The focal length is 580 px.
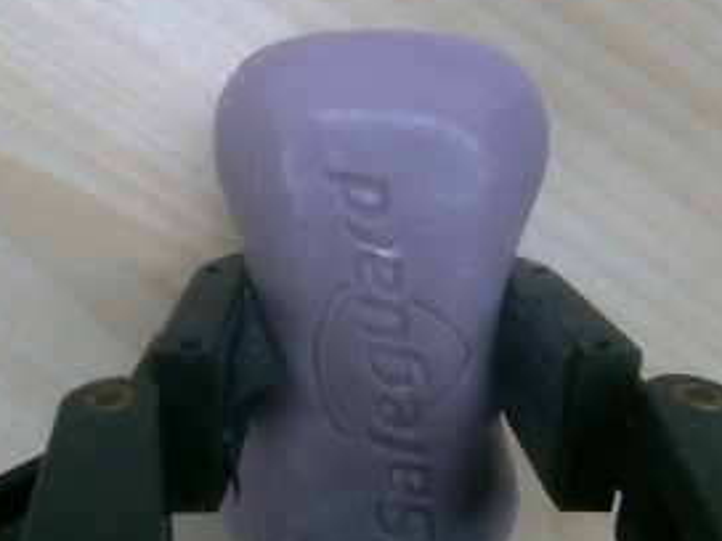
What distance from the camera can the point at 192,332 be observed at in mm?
70

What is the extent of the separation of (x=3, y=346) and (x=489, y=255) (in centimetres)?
9.4

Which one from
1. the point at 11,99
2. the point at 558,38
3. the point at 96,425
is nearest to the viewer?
the point at 96,425

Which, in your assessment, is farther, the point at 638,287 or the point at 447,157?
the point at 638,287

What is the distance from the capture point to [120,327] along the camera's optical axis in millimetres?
113

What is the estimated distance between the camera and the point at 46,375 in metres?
0.111

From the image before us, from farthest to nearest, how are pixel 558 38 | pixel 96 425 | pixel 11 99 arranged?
pixel 558 38, pixel 11 99, pixel 96 425

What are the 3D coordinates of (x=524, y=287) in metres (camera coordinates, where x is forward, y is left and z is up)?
(0.084, -0.023, -0.002)

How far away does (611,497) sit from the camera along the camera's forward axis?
7.5 centimetres

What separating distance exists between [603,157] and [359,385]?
3.35 inches

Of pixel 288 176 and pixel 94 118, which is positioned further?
pixel 94 118

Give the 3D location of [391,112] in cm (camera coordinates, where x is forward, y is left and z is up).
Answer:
(7.2, -0.4, 2.0)

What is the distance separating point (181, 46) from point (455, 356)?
82 millimetres

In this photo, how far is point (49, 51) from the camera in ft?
0.353

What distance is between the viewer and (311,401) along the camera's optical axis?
0.261 ft

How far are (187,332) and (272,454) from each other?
0.94 inches

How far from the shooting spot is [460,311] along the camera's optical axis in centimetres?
7.8

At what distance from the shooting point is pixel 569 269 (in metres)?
0.131

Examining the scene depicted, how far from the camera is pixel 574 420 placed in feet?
0.234

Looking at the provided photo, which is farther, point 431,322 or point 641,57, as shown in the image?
point 641,57

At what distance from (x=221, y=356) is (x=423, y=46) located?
49mm

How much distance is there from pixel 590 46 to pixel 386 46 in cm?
7.2

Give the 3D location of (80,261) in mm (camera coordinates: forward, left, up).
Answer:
(111, 56, 2)
